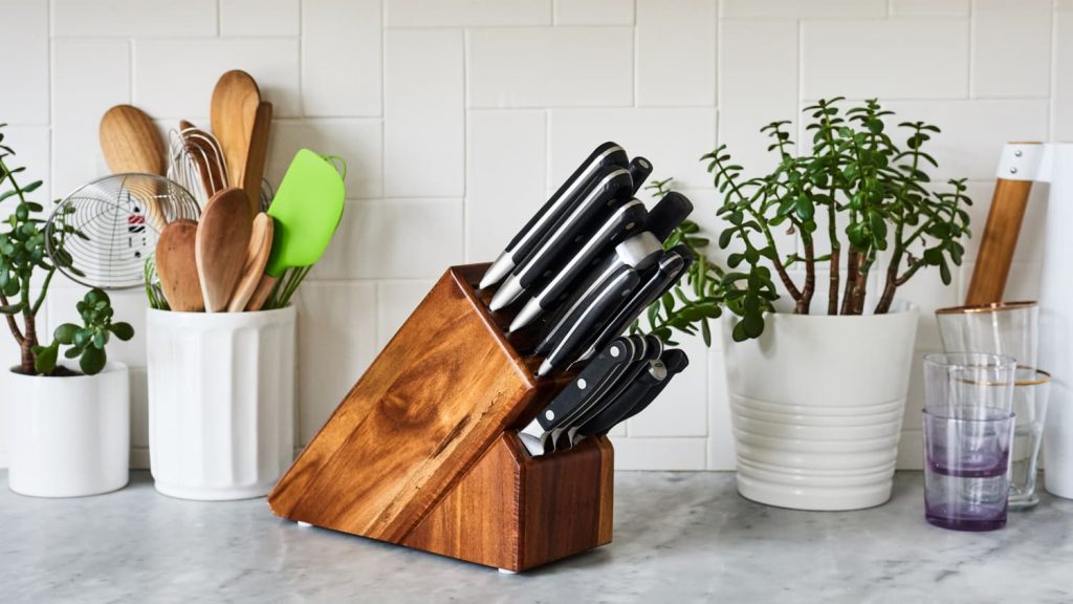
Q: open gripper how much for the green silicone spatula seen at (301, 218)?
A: 0.2 feet
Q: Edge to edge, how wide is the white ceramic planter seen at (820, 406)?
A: 0.5 feet
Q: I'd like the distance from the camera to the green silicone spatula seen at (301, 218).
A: 4.6 feet
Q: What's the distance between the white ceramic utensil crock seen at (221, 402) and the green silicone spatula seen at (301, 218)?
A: 0.5 feet
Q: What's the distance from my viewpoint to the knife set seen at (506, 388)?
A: 4.0 feet
